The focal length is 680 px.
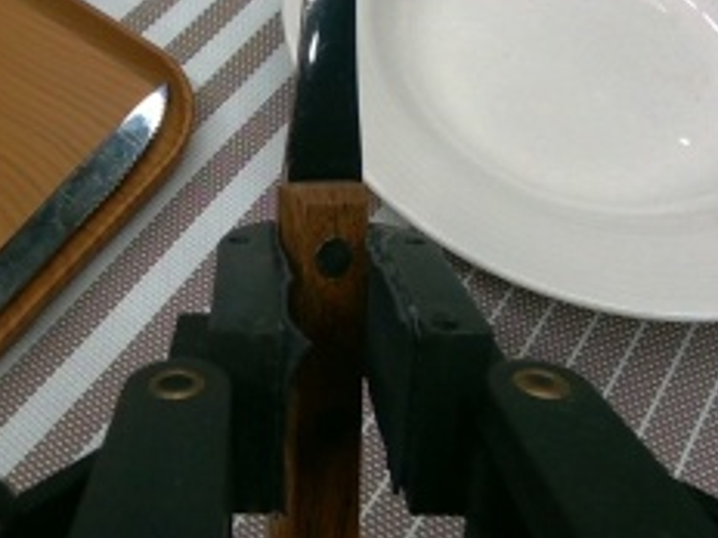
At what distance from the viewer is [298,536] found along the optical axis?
9.5 centimetres

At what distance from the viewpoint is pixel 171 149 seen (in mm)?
207

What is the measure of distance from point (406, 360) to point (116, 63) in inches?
7.82

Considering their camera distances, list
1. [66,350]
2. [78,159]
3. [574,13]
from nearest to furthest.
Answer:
1. [66,350]
2. [78,159]
3. [574,13]

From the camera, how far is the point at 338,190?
89mm

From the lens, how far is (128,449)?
2.24 inches

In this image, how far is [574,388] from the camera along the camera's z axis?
72 millimetres

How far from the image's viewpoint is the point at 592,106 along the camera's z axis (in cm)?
24.3

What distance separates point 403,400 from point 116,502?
0.04 metres

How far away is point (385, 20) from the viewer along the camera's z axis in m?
0.23

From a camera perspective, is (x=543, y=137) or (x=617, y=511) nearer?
(x=617, y=511)

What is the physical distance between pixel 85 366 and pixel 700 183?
199 mm

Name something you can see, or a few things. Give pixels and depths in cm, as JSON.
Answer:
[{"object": "striped mat", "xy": [691, 378], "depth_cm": 21.4}]

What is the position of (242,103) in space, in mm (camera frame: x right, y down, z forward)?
(-41, -59, 234)

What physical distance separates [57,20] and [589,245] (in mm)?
199

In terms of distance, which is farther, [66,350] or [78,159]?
[78,159]

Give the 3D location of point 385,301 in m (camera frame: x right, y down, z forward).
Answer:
(0.003, 0.004, 0.084)

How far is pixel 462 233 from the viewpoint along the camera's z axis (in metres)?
0.19
